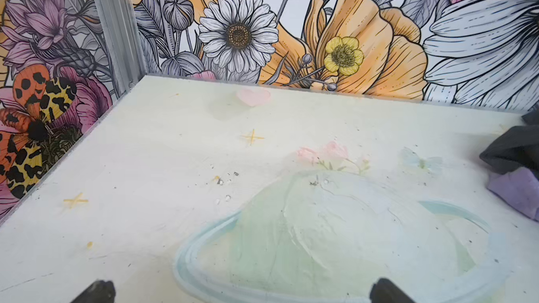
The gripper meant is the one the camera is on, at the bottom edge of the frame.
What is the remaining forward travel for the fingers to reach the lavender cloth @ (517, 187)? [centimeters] The forward distance from the fingertips along the gripper's axis to the lavender cloth @ (517, 187) is 14.0 centimeters.
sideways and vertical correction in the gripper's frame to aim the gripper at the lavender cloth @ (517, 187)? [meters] In the gripper frame, pointing the fingers straight at the lavender cloth @ (517, 187) calls for a shift of 0.257 meters to the right and 0.055 meters down.
